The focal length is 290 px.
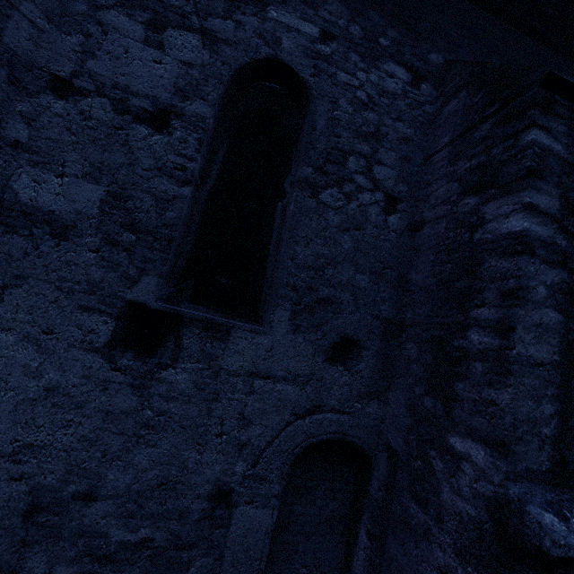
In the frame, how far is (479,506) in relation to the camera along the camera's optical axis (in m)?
1.76

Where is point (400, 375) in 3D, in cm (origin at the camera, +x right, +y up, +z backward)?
(108, -84, -274)

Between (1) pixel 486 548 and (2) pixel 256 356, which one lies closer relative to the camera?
(1) pixel 486 548

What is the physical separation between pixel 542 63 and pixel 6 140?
5.97 m

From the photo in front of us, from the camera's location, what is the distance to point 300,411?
268 cm

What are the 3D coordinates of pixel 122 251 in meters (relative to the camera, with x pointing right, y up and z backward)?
(-1.38, 0.30, -2.41)

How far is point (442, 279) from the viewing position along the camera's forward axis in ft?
8.24

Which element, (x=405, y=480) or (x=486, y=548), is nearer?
(x=486, y=548)

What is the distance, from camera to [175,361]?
2.45 meters

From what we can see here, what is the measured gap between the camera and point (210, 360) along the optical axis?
2.52 metres

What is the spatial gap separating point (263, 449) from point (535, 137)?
323 cm

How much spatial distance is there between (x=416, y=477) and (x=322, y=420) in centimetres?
86

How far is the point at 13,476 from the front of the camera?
2135 millimetres

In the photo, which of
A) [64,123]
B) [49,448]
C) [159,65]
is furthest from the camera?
[159,65]

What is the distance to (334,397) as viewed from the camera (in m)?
2.77

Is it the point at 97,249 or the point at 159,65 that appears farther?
the point at 159,65

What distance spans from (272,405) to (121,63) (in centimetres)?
331

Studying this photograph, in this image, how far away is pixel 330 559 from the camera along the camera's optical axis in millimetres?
2658

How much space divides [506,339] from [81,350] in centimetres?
309

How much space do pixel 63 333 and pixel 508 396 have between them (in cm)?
318

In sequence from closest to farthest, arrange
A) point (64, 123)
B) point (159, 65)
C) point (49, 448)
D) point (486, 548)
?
1. point (486, 548)
2. point (49, 448)
3. point (64, 123)
4. point (159, 65)

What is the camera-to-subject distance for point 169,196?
99.3 inches

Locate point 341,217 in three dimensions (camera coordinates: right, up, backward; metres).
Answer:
(0.55, 0.70, -2.90)
